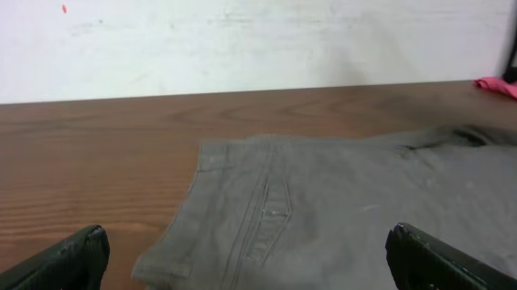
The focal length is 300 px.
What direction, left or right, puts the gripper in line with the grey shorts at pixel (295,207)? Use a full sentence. For alignment with the grey shorts at pixel (295,207), the direction of travel is right.
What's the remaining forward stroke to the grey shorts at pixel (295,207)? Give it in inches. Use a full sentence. The axial distance from the jaws to the grey shorts at pixel (295,207) is 7.8 in.
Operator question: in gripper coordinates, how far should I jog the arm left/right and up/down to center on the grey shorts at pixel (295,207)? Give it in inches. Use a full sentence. To center the grey shorts at pixel (295,207) on the tool axis, the gripper moves 2.0 in right and 5.9 in down.
